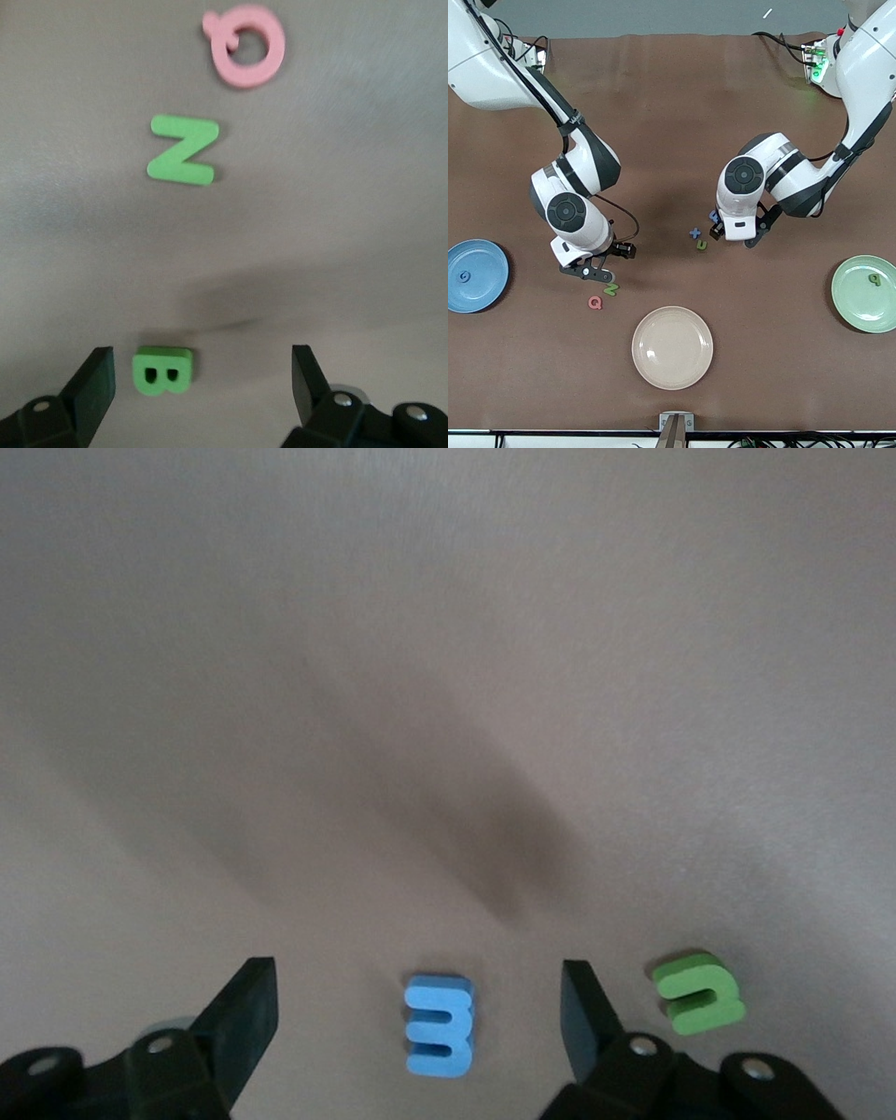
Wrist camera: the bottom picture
Physically, the blue foam e-like letter at x=441, y=1024 is about 38 mm in length.
The physical width of the blue foam e-like letter at x=441, y=1024 comes out to 24 mm.
The depth of the blue foam e-like letter at x=441, y=1024 is 191 mm.
